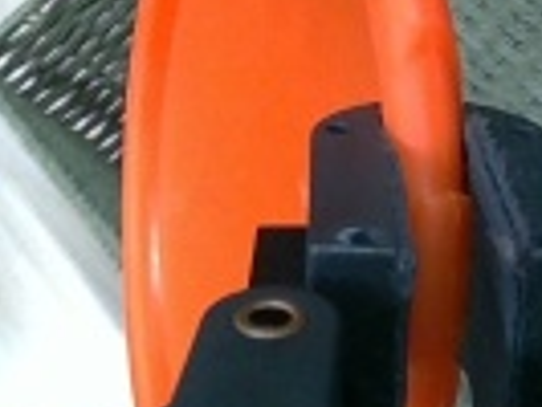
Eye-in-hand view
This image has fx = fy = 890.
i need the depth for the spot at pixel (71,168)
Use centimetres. About 34.3 centimetres
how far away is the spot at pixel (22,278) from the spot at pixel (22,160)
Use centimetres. About 7.1 centimetres
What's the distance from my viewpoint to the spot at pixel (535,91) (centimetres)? About 38.3 centimetres
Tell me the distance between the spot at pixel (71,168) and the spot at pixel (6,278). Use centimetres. About 15.3 centimetres
